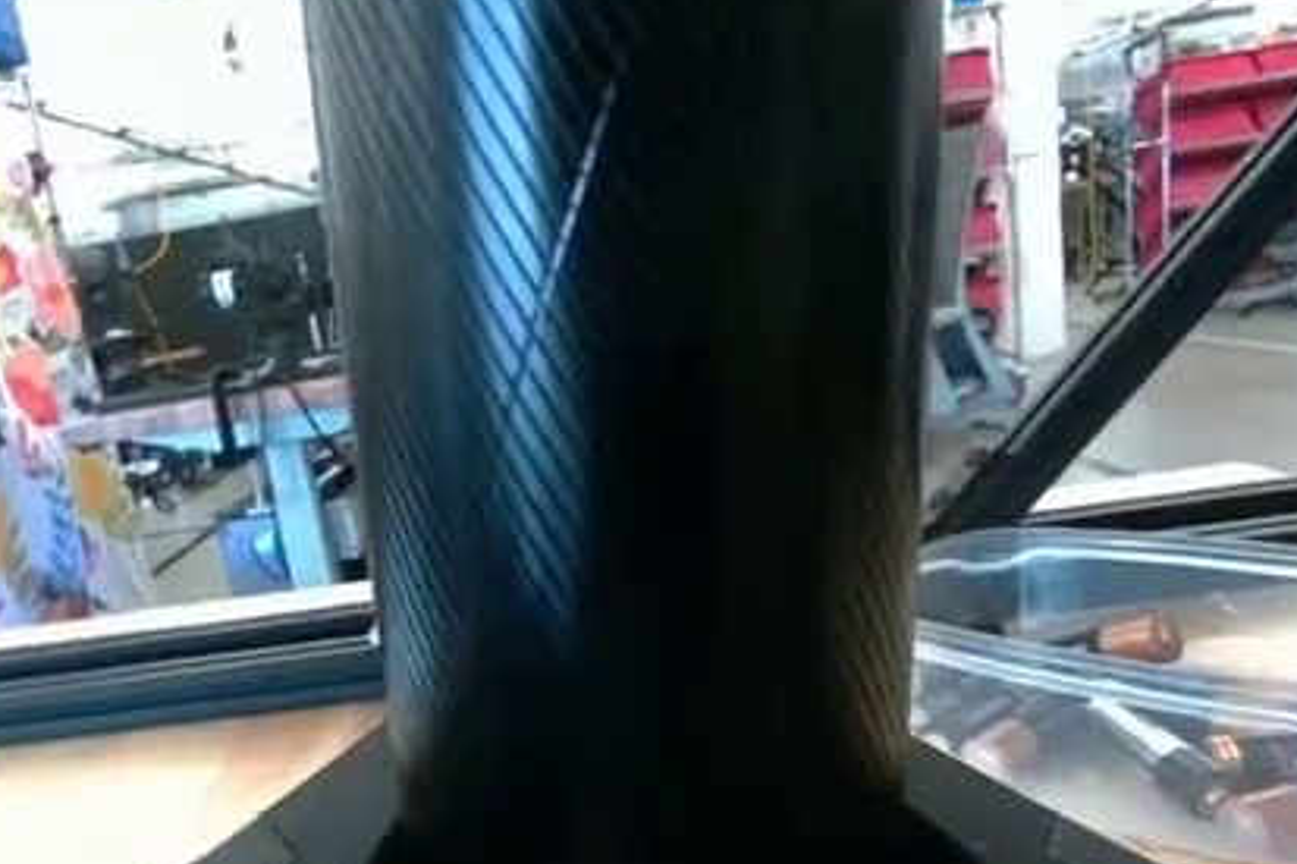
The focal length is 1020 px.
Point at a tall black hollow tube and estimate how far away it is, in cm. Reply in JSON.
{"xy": [635, 152], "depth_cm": 5.3}
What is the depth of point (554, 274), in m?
0.056
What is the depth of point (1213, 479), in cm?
49.4
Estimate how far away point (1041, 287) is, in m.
4.059
